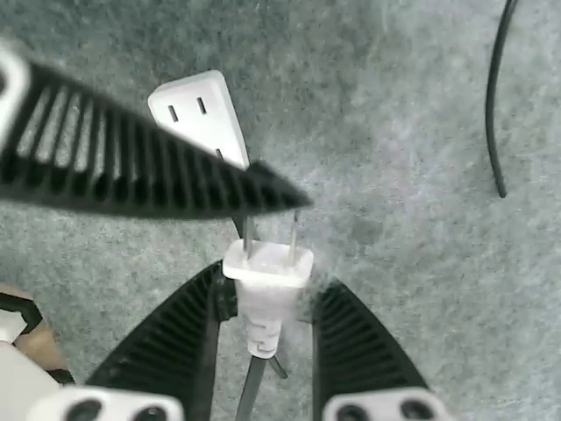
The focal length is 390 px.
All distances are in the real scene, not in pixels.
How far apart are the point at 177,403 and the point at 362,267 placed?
156 millimetres

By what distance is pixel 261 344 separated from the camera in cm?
12.4

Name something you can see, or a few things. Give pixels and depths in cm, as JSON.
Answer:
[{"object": "white two-prong plug", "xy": [266, 272], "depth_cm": 10.6}, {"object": "white outlet socket", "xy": [201, 119], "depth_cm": 16.0}]

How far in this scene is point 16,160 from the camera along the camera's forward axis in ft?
0.197

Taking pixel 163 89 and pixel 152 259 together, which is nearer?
pixel 163 89

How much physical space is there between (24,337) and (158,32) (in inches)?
7.25

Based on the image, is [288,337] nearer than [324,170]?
No

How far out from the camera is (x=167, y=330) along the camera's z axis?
9.4 cm

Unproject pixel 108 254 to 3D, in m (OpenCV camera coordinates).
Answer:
(-0.094, 0.023, 0.207)

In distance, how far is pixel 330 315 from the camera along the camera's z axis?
10.3cm

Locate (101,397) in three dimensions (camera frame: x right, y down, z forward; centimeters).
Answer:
(-3.4, 3.4, 7.2)

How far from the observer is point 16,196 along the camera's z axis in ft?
0.202

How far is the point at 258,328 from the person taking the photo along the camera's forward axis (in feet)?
0.394

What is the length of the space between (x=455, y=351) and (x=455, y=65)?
16.9cm

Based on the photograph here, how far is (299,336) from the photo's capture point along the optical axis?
0.234m

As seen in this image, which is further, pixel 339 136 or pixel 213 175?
pixel 339 136

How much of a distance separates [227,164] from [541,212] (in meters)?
0.193

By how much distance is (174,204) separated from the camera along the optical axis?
0.077 meters
